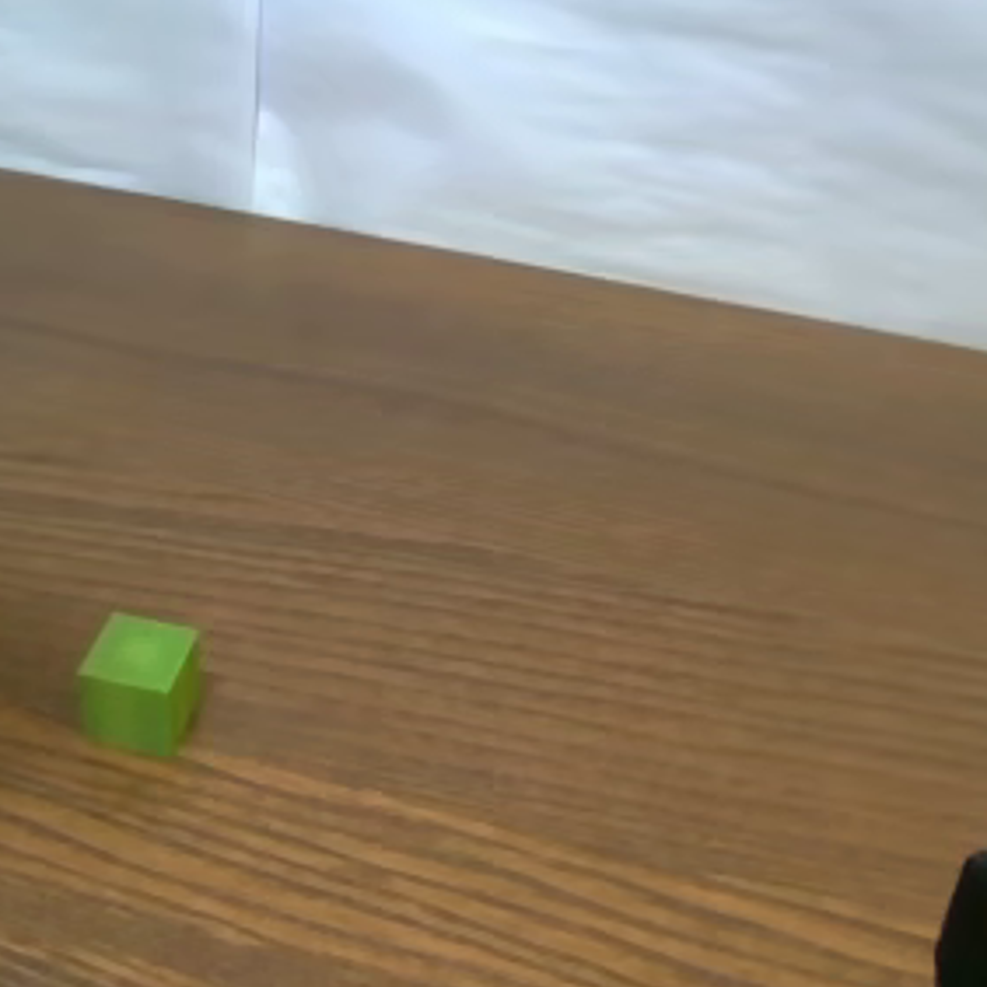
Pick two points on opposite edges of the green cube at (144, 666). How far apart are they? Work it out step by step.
True size ~ 3.7 cm
Edges: (126, 746), (155, 620)
Size in the image = sqrt((155 - 126)**2 + (746 - 620)**2) = 129 px
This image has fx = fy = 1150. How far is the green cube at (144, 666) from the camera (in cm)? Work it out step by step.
Distance = focal length * true size / size in the image = 1150 * 3.7 / 129 = 33.0 cm
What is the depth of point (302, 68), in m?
0.597
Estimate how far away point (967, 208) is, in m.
0.560
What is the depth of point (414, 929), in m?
0.288
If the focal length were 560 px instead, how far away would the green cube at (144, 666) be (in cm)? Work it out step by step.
Distance = focal length * true size / size in the image = 560 * 3.7 / 129 = 16.1 cm
